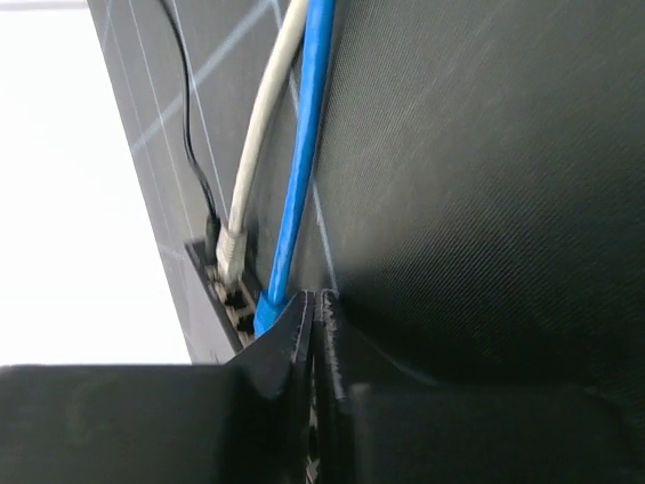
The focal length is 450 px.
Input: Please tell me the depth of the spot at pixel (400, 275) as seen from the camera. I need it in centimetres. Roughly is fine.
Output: 11 cm
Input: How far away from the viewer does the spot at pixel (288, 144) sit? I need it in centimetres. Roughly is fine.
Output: 14 cm
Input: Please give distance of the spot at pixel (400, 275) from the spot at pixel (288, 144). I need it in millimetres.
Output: 60 mm
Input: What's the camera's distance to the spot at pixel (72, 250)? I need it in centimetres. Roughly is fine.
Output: 52 cm
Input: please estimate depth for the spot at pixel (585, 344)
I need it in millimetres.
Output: 68 mm
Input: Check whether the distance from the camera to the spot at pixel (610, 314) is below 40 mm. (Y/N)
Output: N
